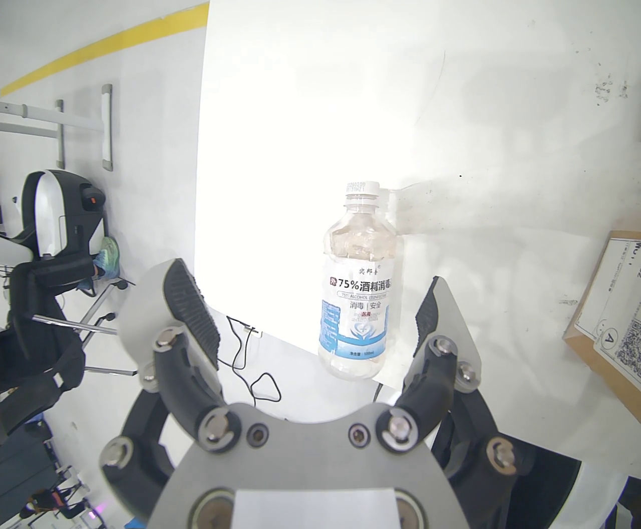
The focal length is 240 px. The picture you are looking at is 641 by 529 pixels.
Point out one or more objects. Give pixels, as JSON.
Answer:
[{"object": "upright clear bottle", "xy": [358, 295]}]

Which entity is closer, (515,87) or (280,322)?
(515,87)

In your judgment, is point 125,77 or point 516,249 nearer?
point 516,249

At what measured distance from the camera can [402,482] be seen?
0.055 metres

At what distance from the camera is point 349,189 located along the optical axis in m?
0.202

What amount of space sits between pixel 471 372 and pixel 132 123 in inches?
68.80

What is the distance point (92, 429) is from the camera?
2364 mm

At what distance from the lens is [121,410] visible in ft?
6.357

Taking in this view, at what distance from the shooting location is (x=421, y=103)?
20.5cm

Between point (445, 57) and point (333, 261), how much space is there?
0.198 meters

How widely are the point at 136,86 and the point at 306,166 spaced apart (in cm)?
153.5

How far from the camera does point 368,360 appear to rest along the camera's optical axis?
0.216 metres

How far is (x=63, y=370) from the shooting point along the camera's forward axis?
1.159 m

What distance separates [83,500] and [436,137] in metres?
5.879

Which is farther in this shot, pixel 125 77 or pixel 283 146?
pixel 125 77

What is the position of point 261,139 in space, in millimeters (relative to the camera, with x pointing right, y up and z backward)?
(-60, 151, -278)

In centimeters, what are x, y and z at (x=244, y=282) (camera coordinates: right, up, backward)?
(-9.4, -2.1, -33.1)

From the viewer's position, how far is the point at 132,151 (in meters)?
1.276
